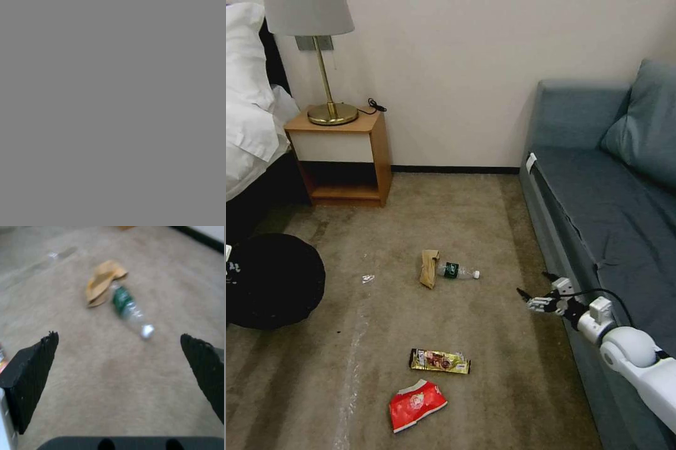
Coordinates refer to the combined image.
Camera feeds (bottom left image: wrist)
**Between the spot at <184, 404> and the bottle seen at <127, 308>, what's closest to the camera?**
The spot at <184, 404>

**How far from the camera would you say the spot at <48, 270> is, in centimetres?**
59.0 centimetres

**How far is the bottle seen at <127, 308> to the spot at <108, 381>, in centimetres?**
18.3 centimetres

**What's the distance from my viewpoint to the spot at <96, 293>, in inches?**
19.7 inches

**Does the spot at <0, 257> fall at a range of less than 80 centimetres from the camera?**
Yes

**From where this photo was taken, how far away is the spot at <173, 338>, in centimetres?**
50.0 centimetres

